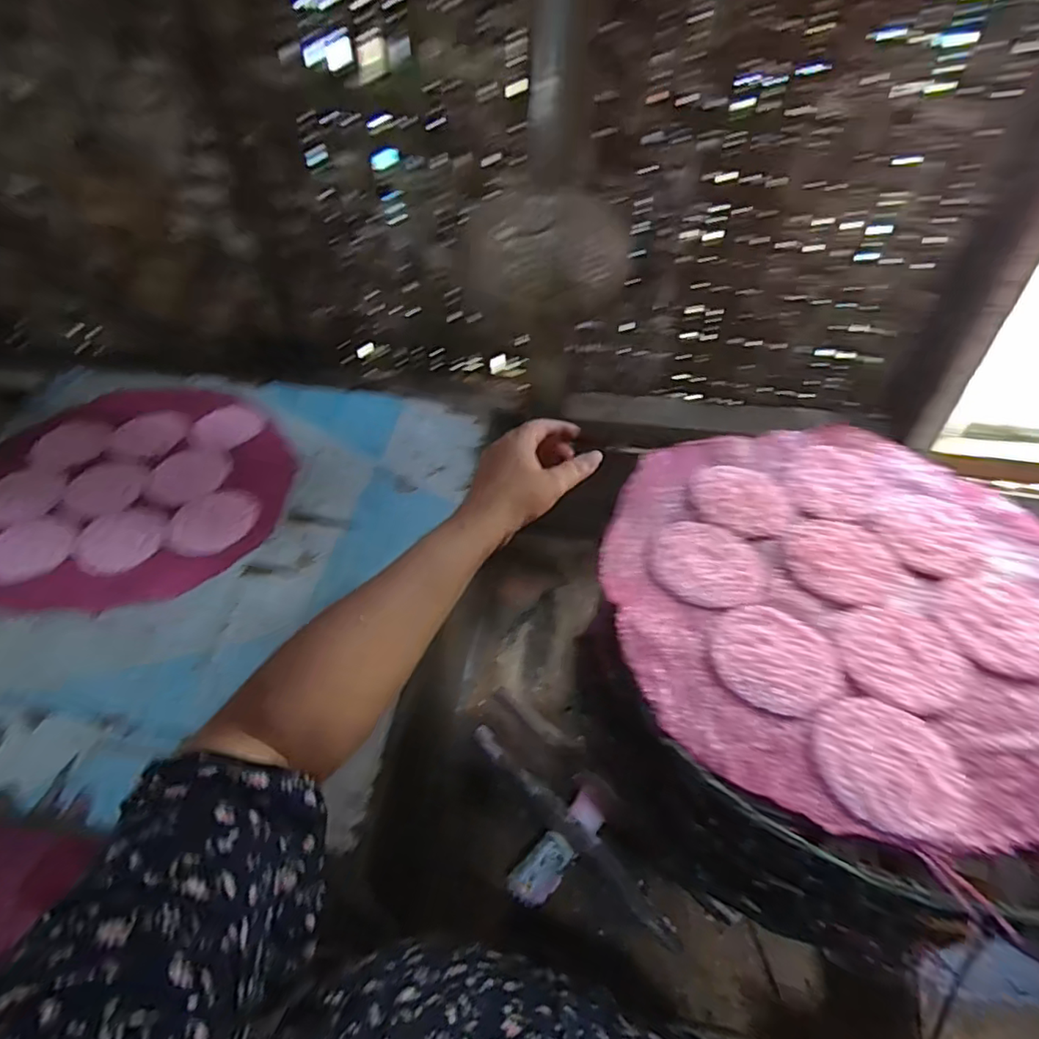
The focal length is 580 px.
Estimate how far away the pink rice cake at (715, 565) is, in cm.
43.4
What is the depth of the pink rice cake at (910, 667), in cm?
38.6
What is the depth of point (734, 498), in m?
0.474
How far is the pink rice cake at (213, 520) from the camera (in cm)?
58.9
